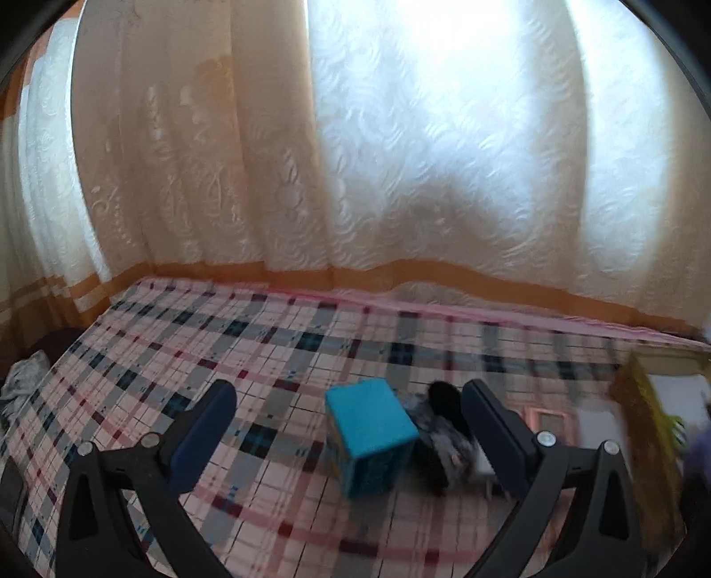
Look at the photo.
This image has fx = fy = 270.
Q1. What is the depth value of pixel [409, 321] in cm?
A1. Around 26.8 centimetres.

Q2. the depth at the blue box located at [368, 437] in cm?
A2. Around 10.6 centimetres.

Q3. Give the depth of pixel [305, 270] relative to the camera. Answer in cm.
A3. Around 30.7 centimetres.

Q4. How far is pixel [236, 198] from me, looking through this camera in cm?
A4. Around 27.7 centimetres.

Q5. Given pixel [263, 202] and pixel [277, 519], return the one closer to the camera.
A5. Pixel [277, 519].

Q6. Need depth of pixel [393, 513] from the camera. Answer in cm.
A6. Around 12.3 centimetres.

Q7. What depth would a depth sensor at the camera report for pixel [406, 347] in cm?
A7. Around 24.1 centimetres.

